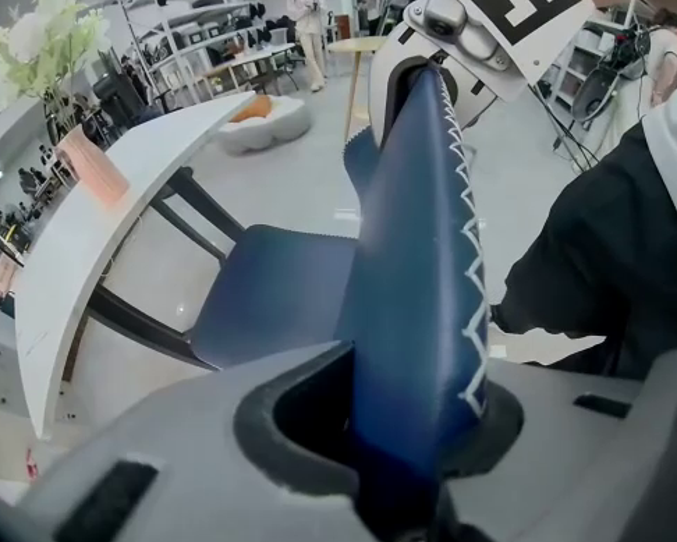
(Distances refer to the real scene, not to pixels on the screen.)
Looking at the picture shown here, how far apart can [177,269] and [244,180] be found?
0.765 metres

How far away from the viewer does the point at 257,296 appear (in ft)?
1.646

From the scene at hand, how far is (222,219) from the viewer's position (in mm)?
579

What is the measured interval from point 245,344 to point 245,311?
7.7 centimetres

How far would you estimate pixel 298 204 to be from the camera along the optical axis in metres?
1.212

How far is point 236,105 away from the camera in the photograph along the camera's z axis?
1.065 ft

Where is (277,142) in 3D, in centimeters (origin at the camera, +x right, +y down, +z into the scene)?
(-55.7, -108.9, 160.6)

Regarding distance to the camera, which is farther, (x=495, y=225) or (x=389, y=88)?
(x=495, y=225)

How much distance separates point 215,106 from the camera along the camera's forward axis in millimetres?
354

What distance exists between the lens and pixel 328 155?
140.3 centimetres

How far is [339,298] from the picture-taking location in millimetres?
465

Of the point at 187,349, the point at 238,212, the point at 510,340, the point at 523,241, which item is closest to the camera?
the point at 187,349

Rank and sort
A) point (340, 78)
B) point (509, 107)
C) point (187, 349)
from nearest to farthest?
point (187, 349)
point (509, 107)
point (340, 78)

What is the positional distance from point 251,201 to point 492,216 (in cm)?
148.8

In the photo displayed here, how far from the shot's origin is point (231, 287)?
1.709ft

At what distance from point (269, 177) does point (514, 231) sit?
63.29 inches

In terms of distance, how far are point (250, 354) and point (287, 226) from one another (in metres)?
0.825

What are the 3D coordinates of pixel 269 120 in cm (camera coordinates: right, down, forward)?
(-56.4, -112.0, 134.1)

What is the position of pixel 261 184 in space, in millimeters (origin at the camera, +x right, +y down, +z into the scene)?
(-552, -585, 1363)

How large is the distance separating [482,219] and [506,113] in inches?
70.24

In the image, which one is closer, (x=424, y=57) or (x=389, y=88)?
(x=424, y=57)

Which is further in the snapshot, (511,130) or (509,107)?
(509,107)

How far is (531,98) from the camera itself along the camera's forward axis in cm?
160.3
